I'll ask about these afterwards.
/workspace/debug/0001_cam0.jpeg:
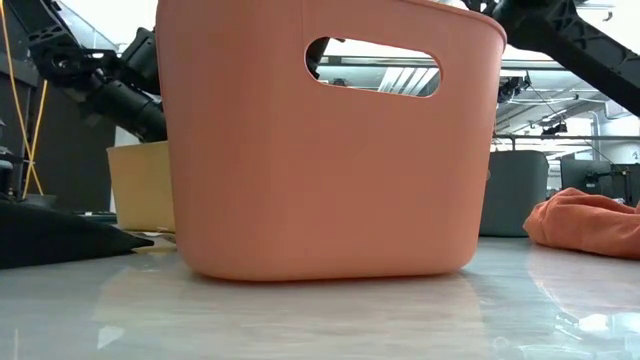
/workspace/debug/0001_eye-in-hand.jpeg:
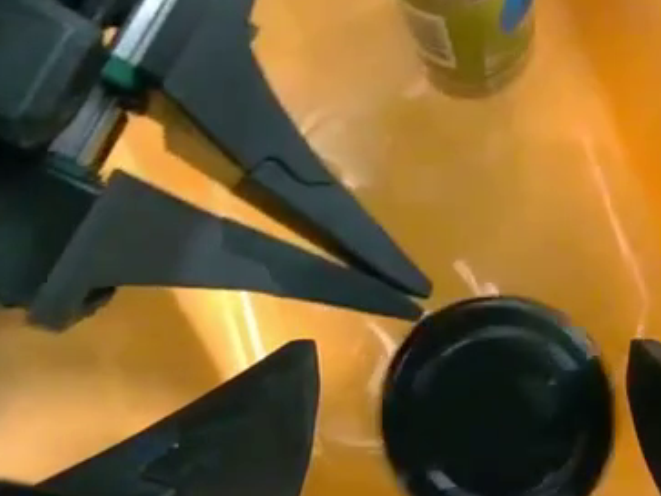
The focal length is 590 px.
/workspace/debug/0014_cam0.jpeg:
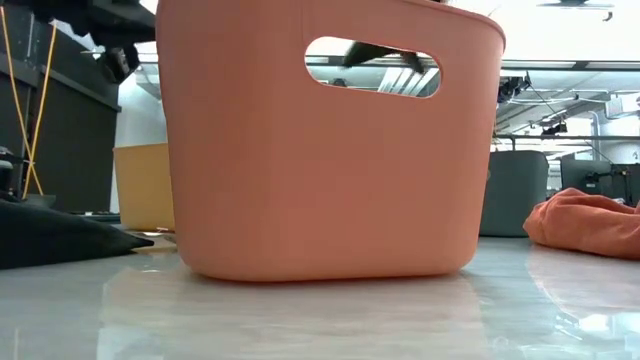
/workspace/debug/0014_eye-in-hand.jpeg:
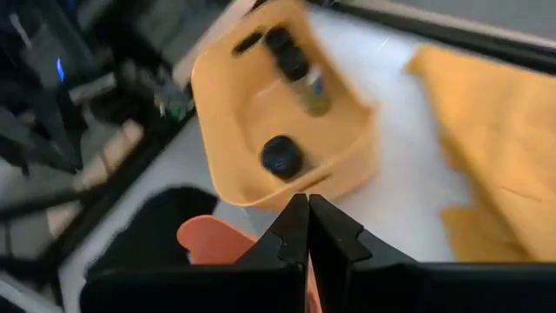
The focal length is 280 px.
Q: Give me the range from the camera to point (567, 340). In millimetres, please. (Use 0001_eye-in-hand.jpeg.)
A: About 110 mm.
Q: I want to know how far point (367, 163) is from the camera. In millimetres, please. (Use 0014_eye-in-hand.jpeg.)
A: Approximately 305 mm.
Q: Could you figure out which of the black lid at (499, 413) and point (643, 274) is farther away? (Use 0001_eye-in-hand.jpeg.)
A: Farther: point (643, 274)
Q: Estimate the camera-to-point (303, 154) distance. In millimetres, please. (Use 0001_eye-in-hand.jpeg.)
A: About 127 mm from the camera.
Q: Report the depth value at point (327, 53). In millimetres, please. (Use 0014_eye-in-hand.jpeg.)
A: 383 mm, roughly.
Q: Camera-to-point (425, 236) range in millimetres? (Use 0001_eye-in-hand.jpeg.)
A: About 226 mm from the camera.
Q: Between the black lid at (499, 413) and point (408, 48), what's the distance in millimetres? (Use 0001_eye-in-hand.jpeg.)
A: Straight line: 172 mm.
